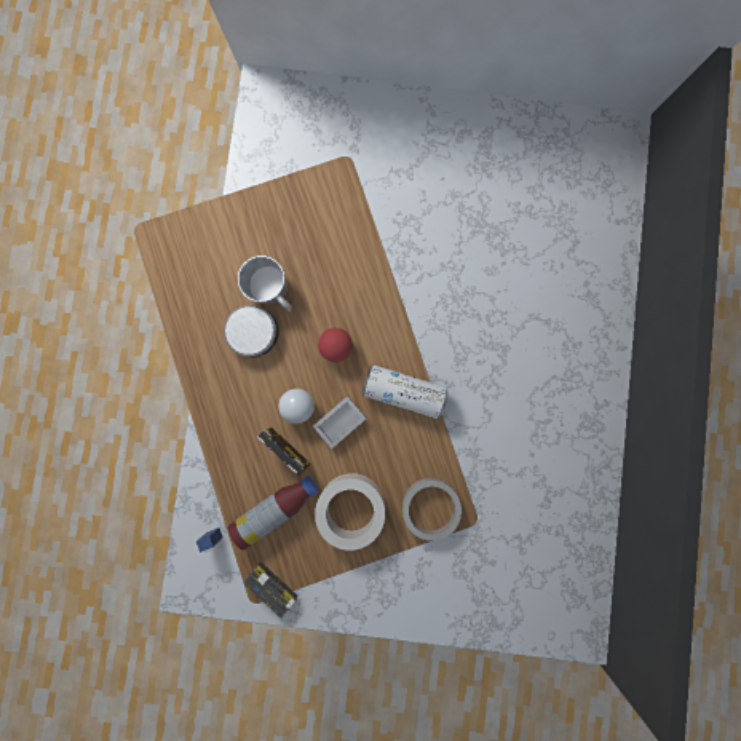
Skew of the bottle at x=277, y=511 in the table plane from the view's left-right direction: 35 deg
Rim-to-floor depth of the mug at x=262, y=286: 2 inches
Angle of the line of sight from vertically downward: 2 deg
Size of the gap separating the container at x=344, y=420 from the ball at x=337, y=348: 2 inches
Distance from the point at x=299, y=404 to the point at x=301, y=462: 4 inches
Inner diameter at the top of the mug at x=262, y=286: 3 inches
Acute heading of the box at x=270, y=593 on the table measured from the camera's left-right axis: 41 deg
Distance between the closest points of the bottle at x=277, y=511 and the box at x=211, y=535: 1 inch
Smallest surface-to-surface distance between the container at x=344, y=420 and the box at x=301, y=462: 2 inches
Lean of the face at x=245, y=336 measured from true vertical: 90 deg
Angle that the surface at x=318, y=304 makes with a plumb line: 90 deg
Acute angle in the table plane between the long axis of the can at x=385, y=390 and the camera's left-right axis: 17 deg
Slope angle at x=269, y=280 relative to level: 0 deg
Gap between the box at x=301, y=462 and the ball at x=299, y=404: 1 inch
